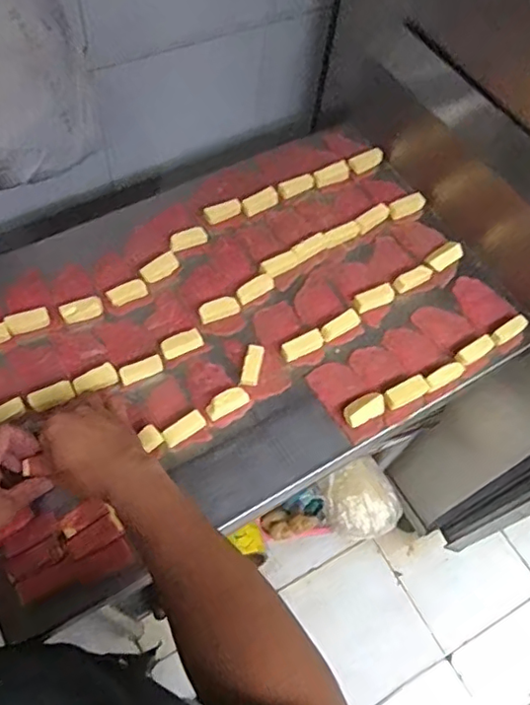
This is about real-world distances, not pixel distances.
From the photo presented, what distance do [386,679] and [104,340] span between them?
115.8 centimetres

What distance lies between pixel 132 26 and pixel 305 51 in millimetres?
340

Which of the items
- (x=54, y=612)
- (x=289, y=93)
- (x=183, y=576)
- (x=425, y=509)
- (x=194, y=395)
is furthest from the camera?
(x=425, y=509)

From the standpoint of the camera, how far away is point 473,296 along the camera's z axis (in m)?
0.75

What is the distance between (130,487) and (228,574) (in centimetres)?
11.9

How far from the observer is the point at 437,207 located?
0.83m

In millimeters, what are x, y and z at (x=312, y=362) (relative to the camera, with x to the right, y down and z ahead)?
(54, 12, 676)

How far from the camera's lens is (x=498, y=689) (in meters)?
1.37

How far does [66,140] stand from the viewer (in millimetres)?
757

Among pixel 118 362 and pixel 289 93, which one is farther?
pixel 289 93

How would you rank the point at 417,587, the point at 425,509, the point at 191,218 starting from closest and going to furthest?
the point at 191,218, the point at 425,509, the point at 417,587

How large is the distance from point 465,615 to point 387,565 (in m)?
0.21

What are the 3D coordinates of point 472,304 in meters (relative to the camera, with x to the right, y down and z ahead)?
(0.264, -0.062, 0.748)

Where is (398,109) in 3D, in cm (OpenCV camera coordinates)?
(19.2, -35.3, 84.4)

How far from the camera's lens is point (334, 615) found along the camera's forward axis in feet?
4.72

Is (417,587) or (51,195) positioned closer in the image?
(51,195)

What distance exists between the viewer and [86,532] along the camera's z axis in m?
0.55

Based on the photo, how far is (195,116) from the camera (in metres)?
1.06

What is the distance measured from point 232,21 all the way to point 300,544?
118.7cm

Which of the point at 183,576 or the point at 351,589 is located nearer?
the point at 183,576

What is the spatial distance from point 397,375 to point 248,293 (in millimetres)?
204

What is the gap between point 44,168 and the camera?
2.555ft

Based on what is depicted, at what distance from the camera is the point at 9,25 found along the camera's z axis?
614 mm
